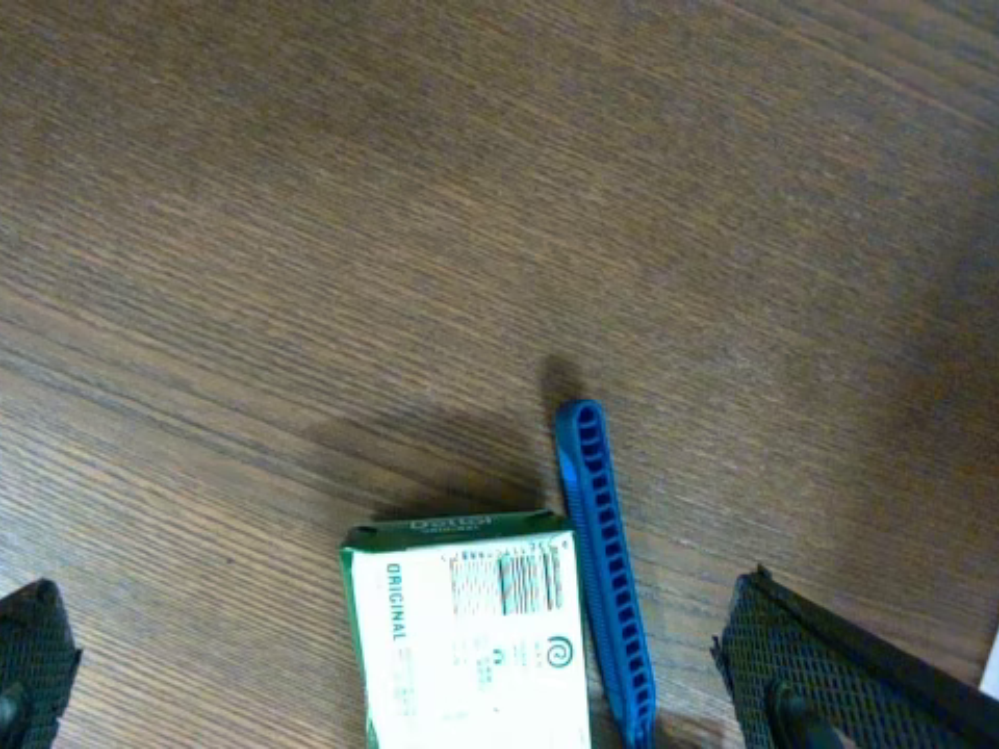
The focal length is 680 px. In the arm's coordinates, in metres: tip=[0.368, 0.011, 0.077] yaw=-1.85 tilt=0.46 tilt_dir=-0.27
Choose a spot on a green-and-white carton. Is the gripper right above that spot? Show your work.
Green-and-white carton: at (465, 602)
Spot straight below the gripper: (400, 502)
Offset right in the image ≈ 0.014 m
Offset up in the image ≈ -0.018 m
Image right, in the arm's axes = (cos(yaw), sin(yaw)) = (cos(-1.85), sin(-1.85)) = (-0.276, -0.961)
Image up, in the arm's axes = (-sin(yaw), cos(yaw)) = (0.961, -0.276)
Move = offset right · image right + offset up · image up = 0.014 · (-0.276, -0.961) + (-0.018) · (0.961, -0.276) = (-0.021, -0.008) m
Target = tip + move = (0.368, 0.011) + (-0.021, -0.008) = (0.347, 0.003) m
Distance to move = √((-0.021)² + (-0.008)²) = 0.022 m
Lined up (within 0.02 m)? 0.022 ≥ 0.02, so no
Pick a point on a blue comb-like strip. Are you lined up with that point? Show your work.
Blue comb-like strip: at (579, 419)
Spot straight below the gripper: (400, 502)
Offset right in the image ≈ 0.045 m
Offset up in the image ≈ 0.023 m
Image right, in the arm's axes = (cos(yaw), sin(yaw)) = (cos(-1.85), sin(-1.85)) = (-0.276, -0.961)
Image up, in the arm's axes = (-sin(yaw), cos(yaw)) = (0.961, -0.276)
Move = offset right · image right + offset up · image up = 0.045 · (-0.276, -0.961) + 0.023 · (0.961, -0.276) = (0.010, -0.050) m
Target = tip + move = (0.368, 0.011) + (0.010, -0.050) = (0.378, -0.039) m
Distance to move = √(0.010² + (-0.050)²) = 0.051 m
Lined up (within 0.02 m)? 0.051 ≥ 0.02, so no
